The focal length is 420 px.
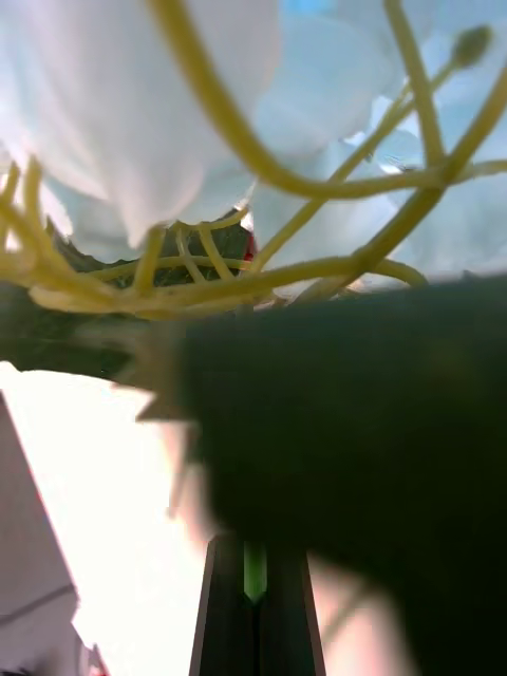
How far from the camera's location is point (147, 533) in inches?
16.25

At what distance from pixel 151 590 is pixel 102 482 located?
14.1 cm

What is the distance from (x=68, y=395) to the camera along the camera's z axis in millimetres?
591

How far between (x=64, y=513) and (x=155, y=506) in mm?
170

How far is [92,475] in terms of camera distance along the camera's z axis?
0.498 meters

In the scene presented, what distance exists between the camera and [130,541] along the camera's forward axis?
16.71 inches

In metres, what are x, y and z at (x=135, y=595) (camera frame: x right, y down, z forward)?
(-0.109, 0.248, 0.398)

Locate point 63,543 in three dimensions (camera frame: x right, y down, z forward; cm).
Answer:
(-22.1, 24.5, 49.3)

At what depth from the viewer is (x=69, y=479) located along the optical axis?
0.526 metres

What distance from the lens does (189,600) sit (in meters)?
0.358

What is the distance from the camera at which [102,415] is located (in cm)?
52.1

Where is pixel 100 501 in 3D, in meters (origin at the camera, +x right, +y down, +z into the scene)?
(-0.169, 0.186, 0.474)

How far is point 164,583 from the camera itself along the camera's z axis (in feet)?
1.249

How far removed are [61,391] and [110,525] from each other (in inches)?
9.20

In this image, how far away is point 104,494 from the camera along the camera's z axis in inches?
18.67
